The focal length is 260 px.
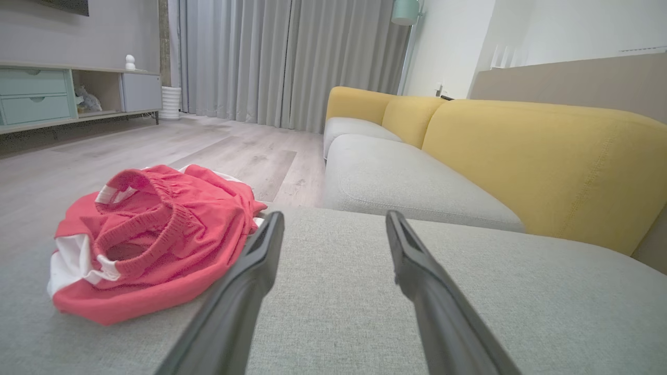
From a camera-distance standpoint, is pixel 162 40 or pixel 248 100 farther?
pixel 248 100

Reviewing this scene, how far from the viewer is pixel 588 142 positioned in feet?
2.10

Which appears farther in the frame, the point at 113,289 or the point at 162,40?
the point at 162,40

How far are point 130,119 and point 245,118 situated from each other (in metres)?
1.39

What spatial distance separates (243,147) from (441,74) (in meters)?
1.90

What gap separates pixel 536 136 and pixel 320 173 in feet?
4.49

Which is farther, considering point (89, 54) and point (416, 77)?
point (416, 77)

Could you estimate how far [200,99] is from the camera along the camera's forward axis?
3.51m

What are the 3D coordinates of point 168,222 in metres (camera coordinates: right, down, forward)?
(-0.155, 0.022, 0.235)

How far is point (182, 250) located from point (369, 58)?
3808 millimetres

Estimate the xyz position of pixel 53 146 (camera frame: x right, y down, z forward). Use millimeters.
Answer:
(-1848, -350, 1580)

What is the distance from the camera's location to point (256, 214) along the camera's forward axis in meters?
0.39

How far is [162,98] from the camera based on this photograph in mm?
2710

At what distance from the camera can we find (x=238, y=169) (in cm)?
172.9

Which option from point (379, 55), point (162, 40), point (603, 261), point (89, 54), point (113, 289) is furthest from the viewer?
point (379, 55)

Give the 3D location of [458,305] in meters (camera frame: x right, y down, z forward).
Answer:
(0.031, 0.027, 0.063)

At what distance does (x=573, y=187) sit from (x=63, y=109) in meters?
2.61

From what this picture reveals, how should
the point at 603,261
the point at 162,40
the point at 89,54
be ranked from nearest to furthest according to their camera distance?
the point at 603,261, the point at 89,54, the point at 162,40

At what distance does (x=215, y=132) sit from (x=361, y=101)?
161.7cm

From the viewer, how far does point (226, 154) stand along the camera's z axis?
1.99m

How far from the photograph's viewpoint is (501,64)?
1.69m

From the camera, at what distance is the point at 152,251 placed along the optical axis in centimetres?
20.6

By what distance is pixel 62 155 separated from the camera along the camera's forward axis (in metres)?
1.46
